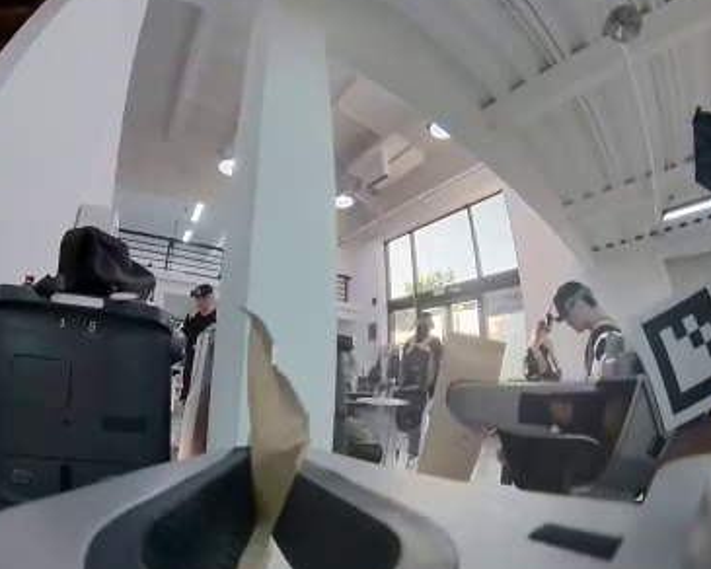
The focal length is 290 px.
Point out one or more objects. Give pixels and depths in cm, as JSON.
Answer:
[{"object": "thin tan strip", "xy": [269, 419], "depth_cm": 8.9}]

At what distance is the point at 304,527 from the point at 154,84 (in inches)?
217.06

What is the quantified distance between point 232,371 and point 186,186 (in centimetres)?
608.1

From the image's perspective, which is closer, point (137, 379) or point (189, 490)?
point (189, 490)

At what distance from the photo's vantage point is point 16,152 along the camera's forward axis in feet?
1.73

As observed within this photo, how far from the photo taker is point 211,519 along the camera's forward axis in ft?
0.21

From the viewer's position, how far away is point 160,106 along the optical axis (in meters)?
3.84

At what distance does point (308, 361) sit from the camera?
1.854 ft

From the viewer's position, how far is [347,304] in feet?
25.54

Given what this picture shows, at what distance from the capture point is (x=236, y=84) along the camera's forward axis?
412.4 cm

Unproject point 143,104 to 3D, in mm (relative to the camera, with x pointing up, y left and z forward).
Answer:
(3147, 3250, 3654)

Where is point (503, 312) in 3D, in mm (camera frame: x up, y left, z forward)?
(-496, -2852, 5706)

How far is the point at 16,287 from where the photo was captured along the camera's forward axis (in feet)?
1.24

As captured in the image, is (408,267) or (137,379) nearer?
(137,379)

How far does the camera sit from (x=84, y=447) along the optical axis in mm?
439

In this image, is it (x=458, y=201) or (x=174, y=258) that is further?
(x=458, y=201)

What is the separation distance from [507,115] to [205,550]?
2511 mm

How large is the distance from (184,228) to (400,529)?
702.4 centimetres
